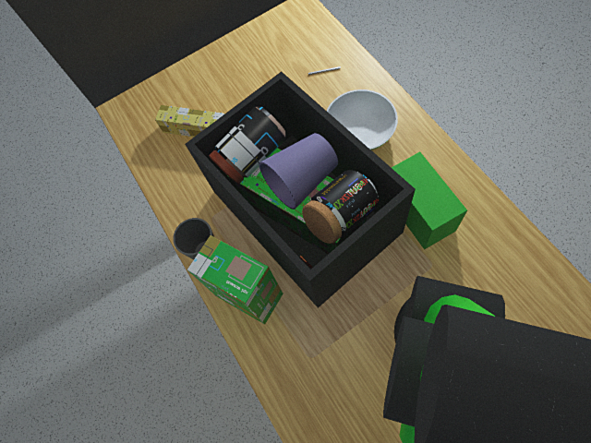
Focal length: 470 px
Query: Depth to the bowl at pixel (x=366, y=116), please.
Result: 917 mm
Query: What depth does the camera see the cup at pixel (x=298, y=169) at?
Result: 688 mm
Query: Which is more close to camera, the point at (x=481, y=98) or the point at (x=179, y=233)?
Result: the point at (x=179, y=233)
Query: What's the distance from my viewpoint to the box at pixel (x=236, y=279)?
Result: 655 mm
